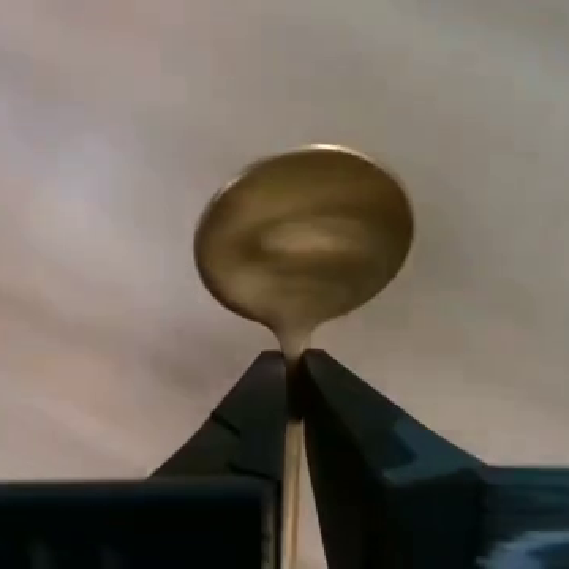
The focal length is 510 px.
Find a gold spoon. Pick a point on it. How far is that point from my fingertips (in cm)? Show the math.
Where the fingertips would meet: at (295, 373), depth ≈ 10.9 cm
Gold spoon: at (307, 223), depth ≈ 9.8 cm
Ahead = object depth − fingertip depth = 9.8 − 10.9 = -1.1 cm
Right of the fingertips ≈ 0.1 cm
Down from the fingertips ≈ -3.0 cm
Straight-line distance = √(ahead² + right² + down²) = √((-1.1)² + 0.1² + (-3.0)²) = 3.2 cm
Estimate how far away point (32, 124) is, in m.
0.138
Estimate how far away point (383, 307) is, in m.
0.124
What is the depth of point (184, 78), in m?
0.128
